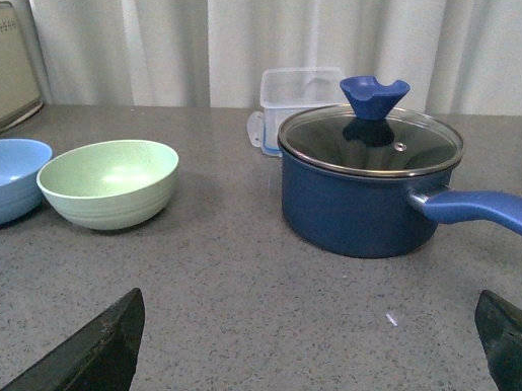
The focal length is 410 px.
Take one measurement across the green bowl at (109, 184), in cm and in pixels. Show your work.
Real size: about 12.6 cm
Edges: (38, 184), (175, 184)
Size in pixels = 175 - 38 = 137 px
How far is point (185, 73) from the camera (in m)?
0.741
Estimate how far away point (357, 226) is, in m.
0.342
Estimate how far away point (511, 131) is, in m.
0.649
